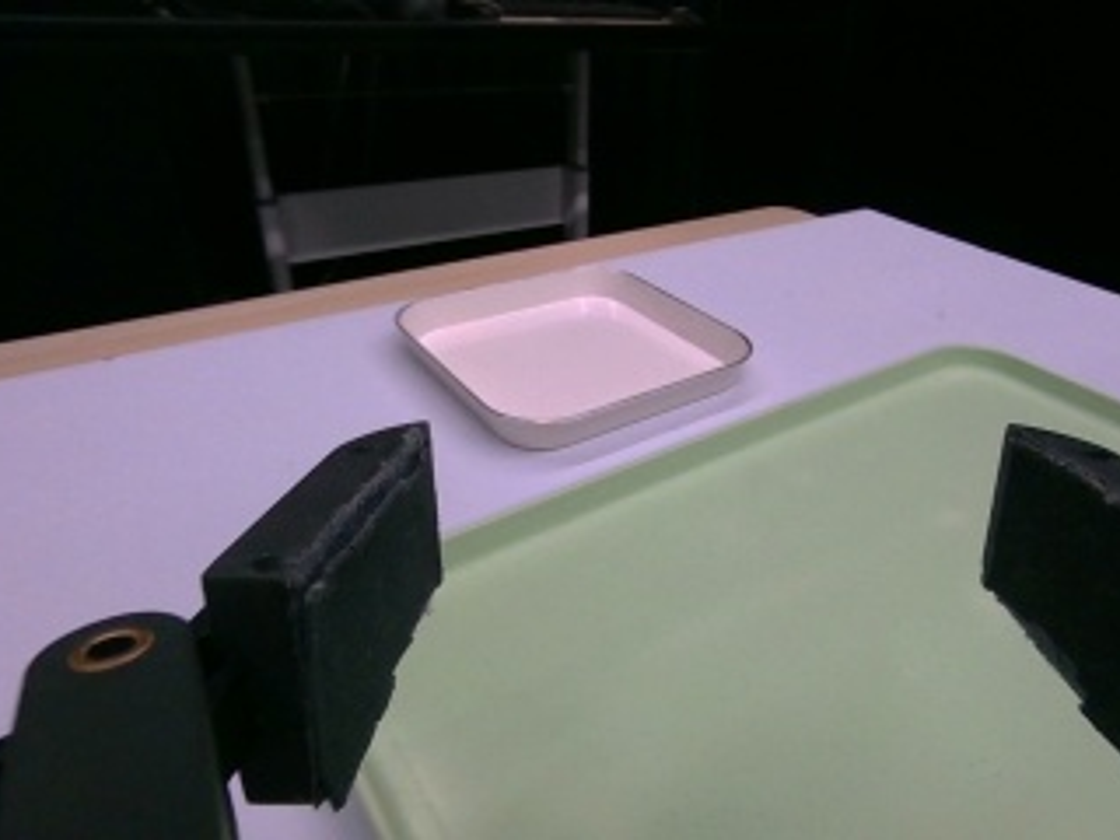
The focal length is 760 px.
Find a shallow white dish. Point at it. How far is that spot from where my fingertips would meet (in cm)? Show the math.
Where the fingertips would meet: pixel (712, 470), depth ≈ 11.4 cm
Shallow white dish: pixel (572, 351), depth ≈ 42.3 cm
Ahead = object depth − fingertip depth = 42.3 − 11.4 = 30.9 cm
Right of the fingertips ≈ -5.1 cm
Down from the fingertips ≈ -4.6 cm
Straight-line distance = √(ahead² + right² + down²) = √(30.9² + (-5.1)² + (-4.6)²) = 31.7 cm
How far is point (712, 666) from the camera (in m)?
0.239
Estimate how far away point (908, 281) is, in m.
0.551
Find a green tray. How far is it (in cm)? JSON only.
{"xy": [722, 659], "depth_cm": 24.2}
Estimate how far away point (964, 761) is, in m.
0.216
